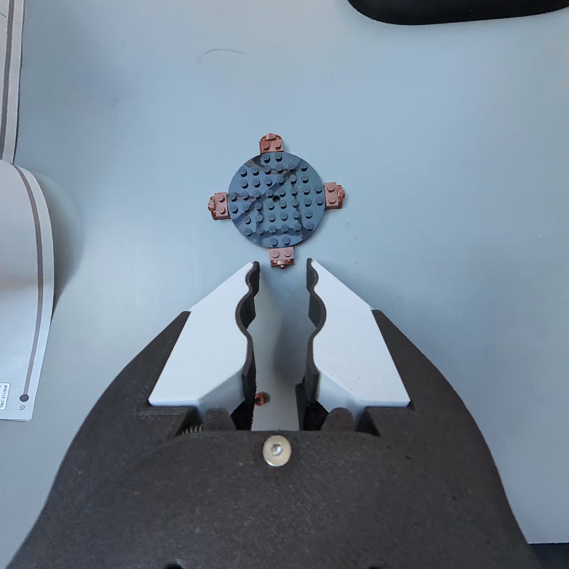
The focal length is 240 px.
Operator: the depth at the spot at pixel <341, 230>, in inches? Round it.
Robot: Around 6 inches
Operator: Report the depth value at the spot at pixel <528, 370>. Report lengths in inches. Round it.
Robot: Around 6 inches
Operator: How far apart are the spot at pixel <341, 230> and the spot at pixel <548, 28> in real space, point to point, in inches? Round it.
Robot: Around 8 inches
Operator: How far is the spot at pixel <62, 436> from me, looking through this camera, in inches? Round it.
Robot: Around 6 inches
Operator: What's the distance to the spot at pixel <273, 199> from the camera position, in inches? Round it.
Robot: Around 6 inches
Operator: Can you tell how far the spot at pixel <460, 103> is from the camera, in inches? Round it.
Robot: Around 6 inches
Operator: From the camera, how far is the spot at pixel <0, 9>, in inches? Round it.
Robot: Around 6 inches
